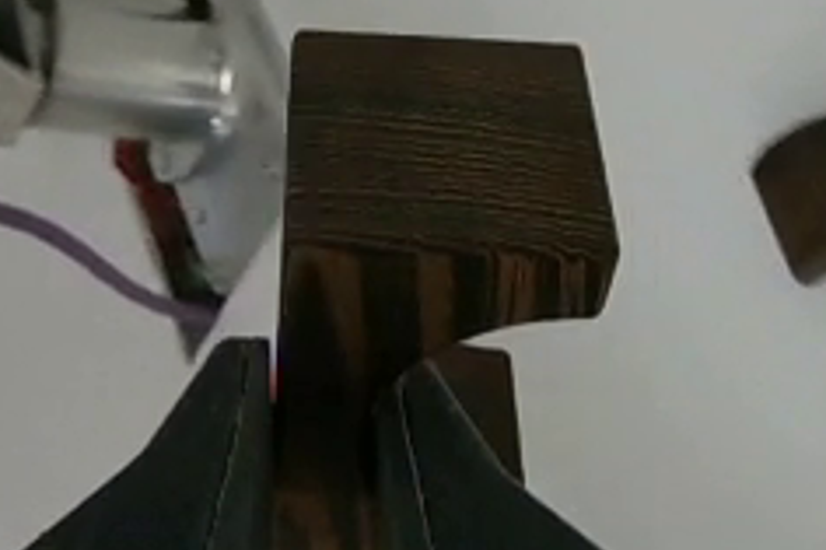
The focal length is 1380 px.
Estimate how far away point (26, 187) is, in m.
0.76
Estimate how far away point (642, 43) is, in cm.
38.4
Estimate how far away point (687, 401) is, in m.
0.36
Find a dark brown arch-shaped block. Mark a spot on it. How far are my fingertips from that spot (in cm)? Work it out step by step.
Where the fingertips would meet: at (318, 393), depth ~ 14.9 cm
Dark brown arch-shaped block: at (446, 173), depth ~ 12.7 cm
Forward = object depth - fingertip depth = 12.7 - 14.9 = -2.2 cm
Right of the fingertips ~ 1.2 cm
Down from the fingertips ~ -2.3 cm
Straight-line distance = sqrt(forward**2 + right**2 + down**2) = sqrt((-2.2)**2 + 1.2**2 + (-2.3)**2) = 3.4 cm
